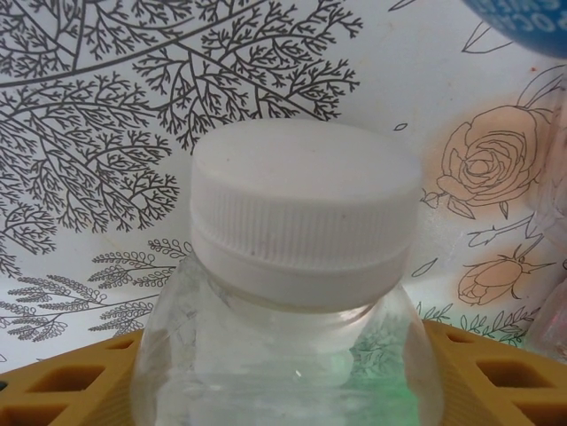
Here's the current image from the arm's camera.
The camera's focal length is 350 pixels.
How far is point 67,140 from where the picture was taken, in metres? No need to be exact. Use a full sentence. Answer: The distance from the camera to point 67,140 is 0.08 metres.
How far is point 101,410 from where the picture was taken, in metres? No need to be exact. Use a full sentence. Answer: The distance from the camera to point 101,410 is 0.06 metres.
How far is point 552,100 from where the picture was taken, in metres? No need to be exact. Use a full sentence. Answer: The distance from the camera to point 552,100 is 0.08 metres.
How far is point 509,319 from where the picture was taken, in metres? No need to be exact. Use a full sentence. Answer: The distance from the camera to point 509,319 is 0.11 metres.
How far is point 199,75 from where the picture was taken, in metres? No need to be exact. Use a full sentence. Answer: The distance from the camera to point 199,75 is 0.08 metres.
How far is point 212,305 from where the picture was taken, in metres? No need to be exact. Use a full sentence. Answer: The distance from the camera to point 212,305 is 0.08 metres.
